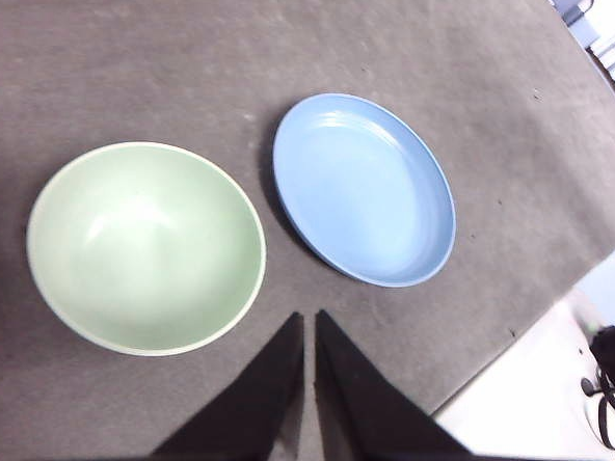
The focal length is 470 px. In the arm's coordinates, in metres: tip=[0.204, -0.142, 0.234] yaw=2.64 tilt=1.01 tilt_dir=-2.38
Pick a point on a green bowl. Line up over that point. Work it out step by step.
Green bowl: pixel (146, 242)
Where the gripper would land: (157, 440)
Offset right in the image ≈ -0.031 m
Offset up in the image ≈ 0.123 m
Image right, in the arm's axes = (cos(yaw), sin(yaw)) = (cos(2.64), sin(2.64)) = (-0.877, 0.481)
Image up, in the arm's axes = (-sin(yaw), cos(yaw)) = (-0.481, -0.877)
Move = offset right × image right + offset up × image up = -0.031 × (-0.877, 0.481) + 0.123 × (-0.481, -0.877) = (-0.032, -0.123) m
Goal = tip + move = (0.204, -0.142) + (-0.032, -0.123) = (0.172, -0.265) m
Distance to move = √((-0.032)² + (-0.123)²) = 0.127 m
Lined up to begin with (within 0.02 m)? 0.127 ≥ 0.02, so no
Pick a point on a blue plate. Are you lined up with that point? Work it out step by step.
Blue plate: pixel (366, 195)
Where the gripper would land: (157, 440)
Offset right in the image ≈ 0.156 m
Offset up in the image ≈ 0.219 m
Image right, in the arm's axes = (cos(yaw), sin(yaw)) = (cos(2.64), sin(2.64)) = (-0.877, 0.481)
Image up, in the arm's axes = (-sin(yaw), cos(yaw)) = (-0.481, -0.877)
Move = offset right × image right + offset up × image up = 0.156 × (-0.877, 0.481) + 0.219 × (-0.481, -0.877) = (-0.242, -0.117) m
Goal = tip + move = (0.204, -0.142) + (-0.242, -0.117) = (-0.038, -0.259) m
Distance to move = √((-0.242)² + (-0.117)²) = 0.269 m
Lined up (within 0.02 m)? 0.269 ≥ 0.02, so no
